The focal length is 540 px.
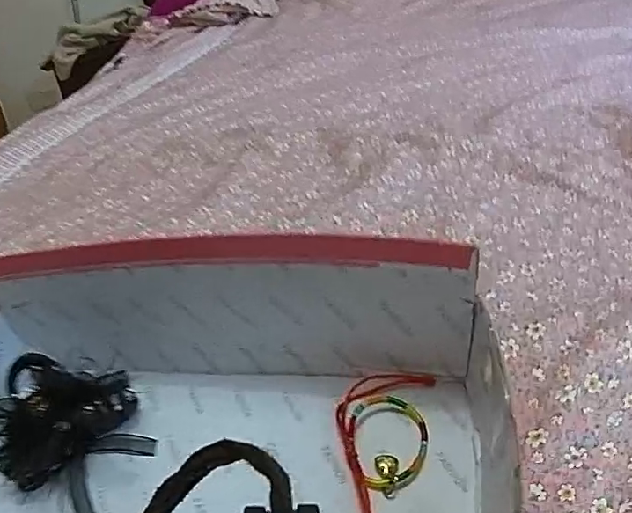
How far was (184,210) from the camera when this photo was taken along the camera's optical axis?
458mm

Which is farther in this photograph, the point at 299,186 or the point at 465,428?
the point at 299,186

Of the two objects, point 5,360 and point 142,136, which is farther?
point 142,136

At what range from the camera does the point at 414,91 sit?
678 millimetres

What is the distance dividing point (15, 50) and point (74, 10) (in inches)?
14.97

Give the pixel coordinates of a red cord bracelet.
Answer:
[385,444]

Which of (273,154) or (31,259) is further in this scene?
(273,154)

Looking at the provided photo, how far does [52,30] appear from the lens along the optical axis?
78.11 inches

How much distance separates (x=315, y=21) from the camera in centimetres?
124.1

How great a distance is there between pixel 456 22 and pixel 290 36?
14.28 inches

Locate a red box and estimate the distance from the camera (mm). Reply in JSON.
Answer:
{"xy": [231, 255], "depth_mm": 242}

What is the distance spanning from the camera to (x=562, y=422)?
0.743 feet

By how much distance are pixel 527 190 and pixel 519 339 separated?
0.630 ft

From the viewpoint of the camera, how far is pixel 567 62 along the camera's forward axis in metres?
0.79

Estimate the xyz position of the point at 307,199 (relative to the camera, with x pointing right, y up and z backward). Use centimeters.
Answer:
(-0.7, 4.8, -44.9)

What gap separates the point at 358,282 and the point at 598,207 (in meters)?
0.27

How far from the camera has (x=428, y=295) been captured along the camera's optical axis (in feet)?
0.76

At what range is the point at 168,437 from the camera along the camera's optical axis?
0.823 feet

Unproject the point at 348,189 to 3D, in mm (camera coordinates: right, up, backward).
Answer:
(26, 55, -440)
